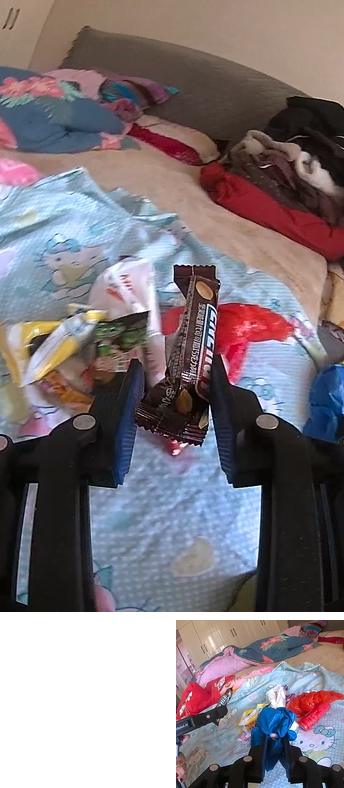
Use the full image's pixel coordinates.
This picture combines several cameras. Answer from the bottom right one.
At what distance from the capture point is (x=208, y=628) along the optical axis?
2035mm

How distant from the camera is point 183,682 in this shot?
3.022m

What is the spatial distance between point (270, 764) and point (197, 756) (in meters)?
0.369

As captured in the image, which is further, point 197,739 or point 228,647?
point 228,647

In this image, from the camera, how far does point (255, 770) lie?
7.0 centimetres

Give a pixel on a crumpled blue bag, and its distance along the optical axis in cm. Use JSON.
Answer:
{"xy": [276, 721], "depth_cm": 11.7}

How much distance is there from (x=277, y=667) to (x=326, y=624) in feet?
4.269

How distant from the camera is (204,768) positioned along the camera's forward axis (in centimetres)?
27.7

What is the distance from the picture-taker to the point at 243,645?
8.381ft

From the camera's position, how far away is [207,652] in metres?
2.344

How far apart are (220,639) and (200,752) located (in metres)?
2.756

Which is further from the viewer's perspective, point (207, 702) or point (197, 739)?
point (207, 702)

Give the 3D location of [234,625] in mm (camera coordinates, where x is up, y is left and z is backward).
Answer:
(1975, 708, -2236)

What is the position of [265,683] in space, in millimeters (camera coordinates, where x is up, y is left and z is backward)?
(89, -24, -483)

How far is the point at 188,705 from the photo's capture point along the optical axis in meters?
0.601

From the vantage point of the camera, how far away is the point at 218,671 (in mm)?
1152

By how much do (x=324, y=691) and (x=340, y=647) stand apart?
0.858 metres

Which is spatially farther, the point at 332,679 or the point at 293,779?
the point at 332,679
